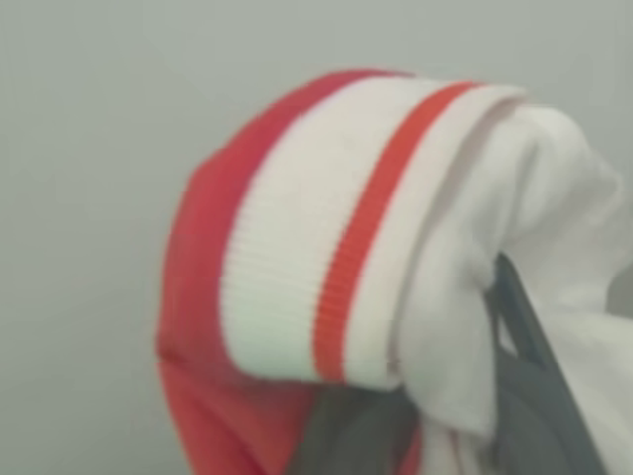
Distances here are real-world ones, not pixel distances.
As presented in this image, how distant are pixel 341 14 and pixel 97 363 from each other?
1.055ft

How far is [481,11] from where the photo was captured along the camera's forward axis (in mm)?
549

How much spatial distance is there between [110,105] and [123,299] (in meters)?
0.145

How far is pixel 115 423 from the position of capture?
56.8cm

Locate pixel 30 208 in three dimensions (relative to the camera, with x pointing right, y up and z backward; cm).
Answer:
(-18.3, 2.0, -48.0)

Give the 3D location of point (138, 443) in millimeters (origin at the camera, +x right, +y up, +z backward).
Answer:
(-142, -169, -583)

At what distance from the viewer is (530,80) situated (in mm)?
599

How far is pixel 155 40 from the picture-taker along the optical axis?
465mm

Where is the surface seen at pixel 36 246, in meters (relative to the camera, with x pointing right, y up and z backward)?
(-0.183, -0.006, -0.491)

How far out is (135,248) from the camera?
517 mm

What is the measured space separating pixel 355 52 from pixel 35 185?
241 millimetres

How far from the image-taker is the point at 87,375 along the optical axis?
54.2cm

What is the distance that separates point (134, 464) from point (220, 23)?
14.36 inches

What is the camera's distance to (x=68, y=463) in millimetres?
565

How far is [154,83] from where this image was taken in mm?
477

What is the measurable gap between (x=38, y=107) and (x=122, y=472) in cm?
30.6

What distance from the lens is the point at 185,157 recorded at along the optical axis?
504mm

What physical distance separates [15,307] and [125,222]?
0.090m
